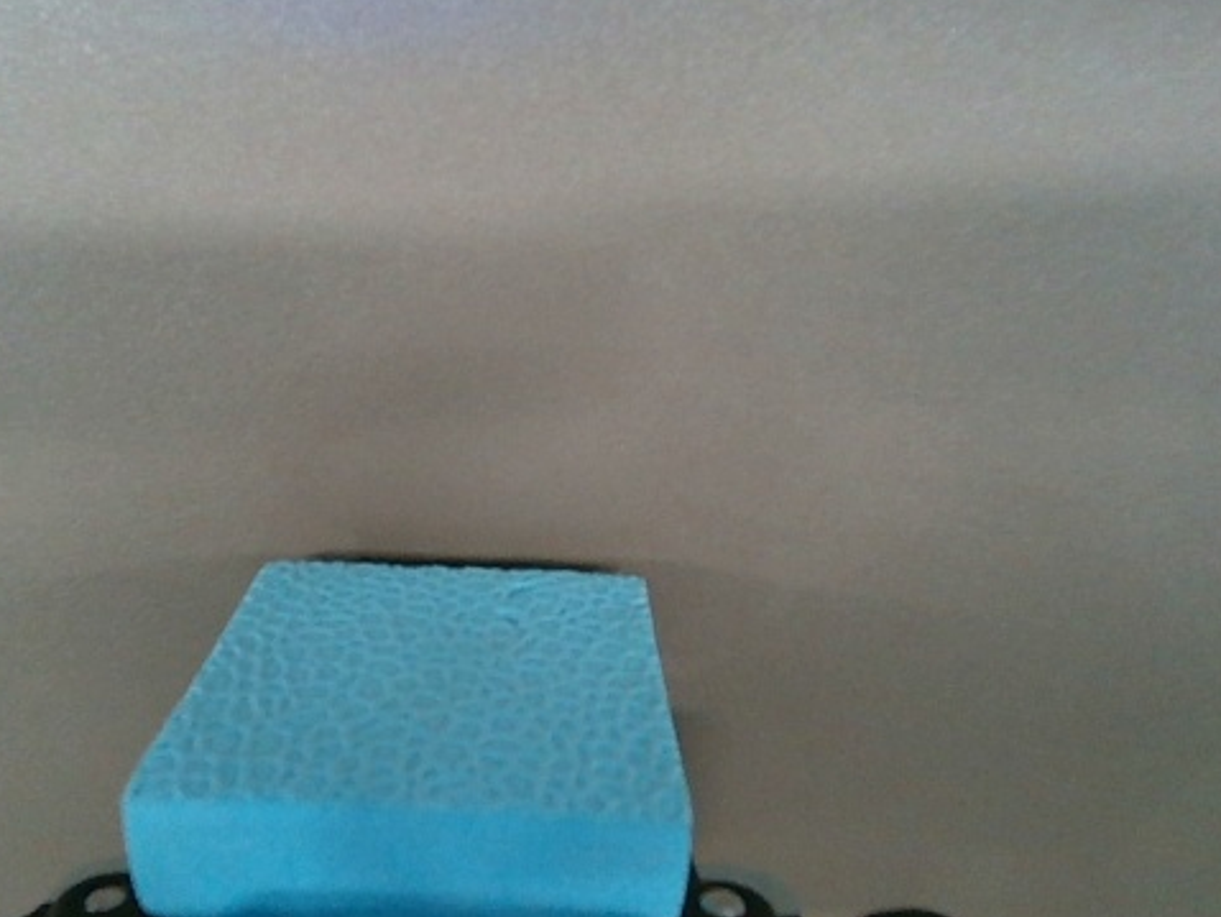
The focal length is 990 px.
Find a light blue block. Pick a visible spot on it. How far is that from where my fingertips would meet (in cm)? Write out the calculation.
Where the fingertips would meet: at (443, 839), depth ≈ 16.4 cm
Light blue block: at (404, 747), depth ≈ 11.2 cm
Forward = object depth - fingertip depth = 11.2 - 16.4 = -5.2 cm
Right of the fingertips ≈ -0.1 cm
Down from the fingertips ≈ -3.0 cm
Total distance = sqrt(forward^2 + right^2 + down^2) = sqrt((-5.2)^2 + (-0.1)^2 + (-3.0)^2) = 6.0 cm
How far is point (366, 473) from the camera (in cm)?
15.5
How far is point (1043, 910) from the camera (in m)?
0.183
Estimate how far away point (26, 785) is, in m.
0.178
